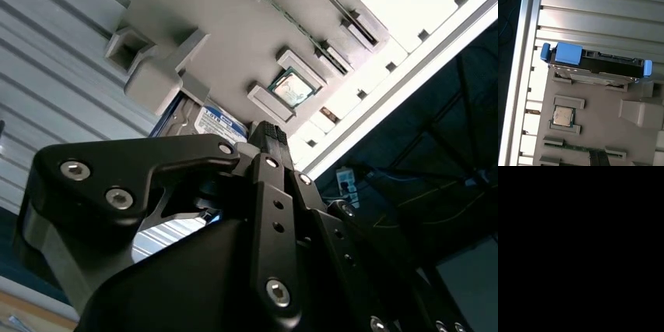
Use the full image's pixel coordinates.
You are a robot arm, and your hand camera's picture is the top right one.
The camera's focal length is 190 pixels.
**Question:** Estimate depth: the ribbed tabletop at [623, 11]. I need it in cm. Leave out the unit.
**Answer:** 36.6

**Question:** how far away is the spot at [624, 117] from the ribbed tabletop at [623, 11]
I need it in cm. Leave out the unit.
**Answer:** 20.2

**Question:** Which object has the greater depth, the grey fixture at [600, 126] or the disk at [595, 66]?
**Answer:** grey fixture

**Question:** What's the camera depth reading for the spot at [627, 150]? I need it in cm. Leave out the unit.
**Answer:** 34.5

